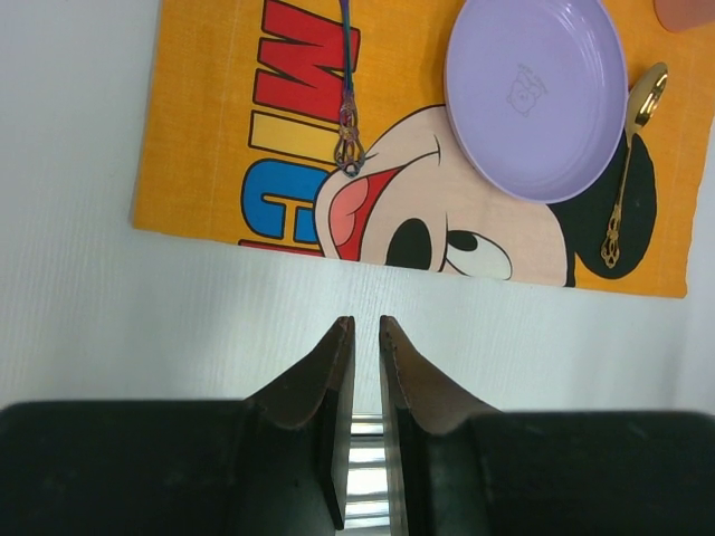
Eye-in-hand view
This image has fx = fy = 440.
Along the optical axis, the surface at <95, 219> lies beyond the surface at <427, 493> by 22.8 cm.
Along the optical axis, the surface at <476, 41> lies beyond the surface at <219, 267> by 5.0 cm.
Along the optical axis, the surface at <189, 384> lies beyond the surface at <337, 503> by 22.9 cm.
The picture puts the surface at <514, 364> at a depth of 42.3 cm.
